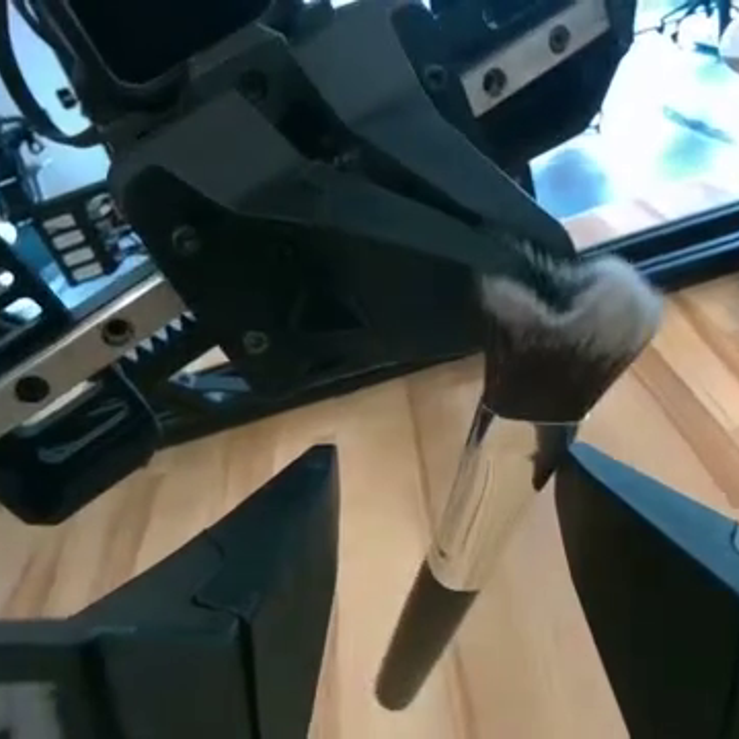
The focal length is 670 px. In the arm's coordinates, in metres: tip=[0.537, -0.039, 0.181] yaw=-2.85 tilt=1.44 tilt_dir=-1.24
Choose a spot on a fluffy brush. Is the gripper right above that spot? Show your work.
Fluffy brush: pixel (571, 310)
Where the gripper would land: (460, 475)
Gap right in the image: about 0.023 m
Gap up in the image: about -0.008 m (as if seen from straight overhead; perspective puts the point's pixel above the landing spot)
Image right, in the arm's axes = (cos(yaw), sin(yaw)) = (cos(-2.85), sin(-2.85)) = (-0.958, -0.287)
Image up, in the arm's axes = (-sin(yaw), cos(yaw)) = (0.287, -0.958)
Move = gap right * image right + gap up * image up = 0.023 * (-0.958, -0.287) + (-0.008) * (0.287, -0.958) = (-0.024, 0.001) m
Goal = tip + move = (0.537, -0.039) + (-0.024, 0.001) = (0.513, -0.038) m
Length of the move = sqrt((-0.024)^2 + 0.001^2) = 0.024 m
Lined up (within 0.02 m)? 0.024 >= 0.02, so no
